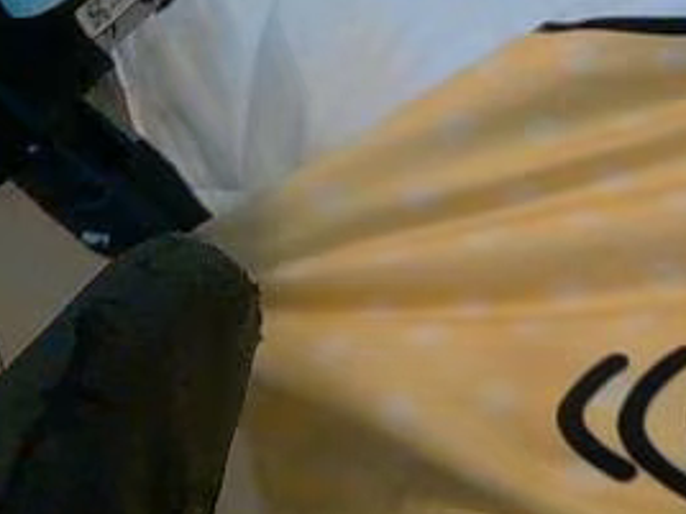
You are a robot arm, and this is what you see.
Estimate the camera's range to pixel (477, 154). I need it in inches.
12.8
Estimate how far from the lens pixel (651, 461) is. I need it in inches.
9.9
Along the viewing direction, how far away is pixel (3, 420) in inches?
2.9
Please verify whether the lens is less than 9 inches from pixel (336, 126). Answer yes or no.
No.
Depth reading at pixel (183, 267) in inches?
3.8
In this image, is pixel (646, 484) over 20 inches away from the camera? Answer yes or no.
No.
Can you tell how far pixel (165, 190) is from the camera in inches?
13.0
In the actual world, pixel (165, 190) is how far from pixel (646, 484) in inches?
6.6
